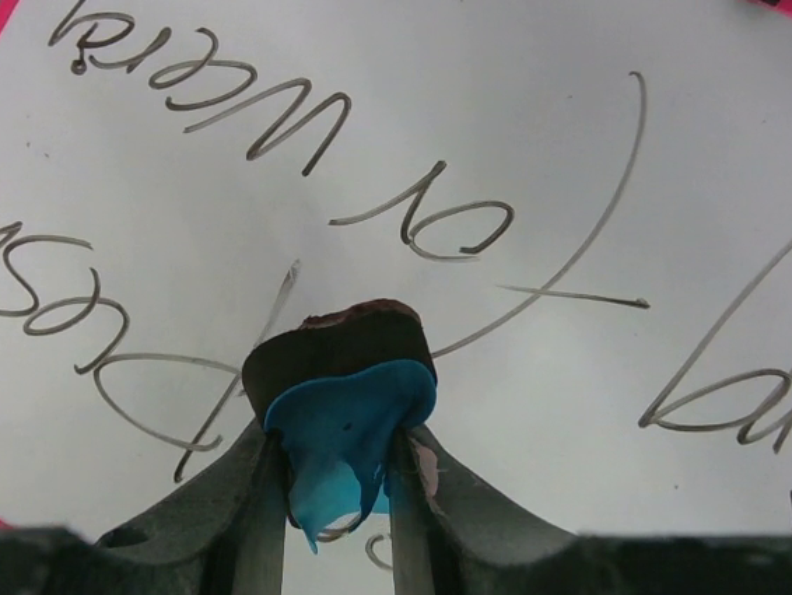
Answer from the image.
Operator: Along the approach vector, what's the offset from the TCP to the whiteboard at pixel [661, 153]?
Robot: approx. 87 millimetres
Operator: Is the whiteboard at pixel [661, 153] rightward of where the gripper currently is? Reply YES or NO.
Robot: YES
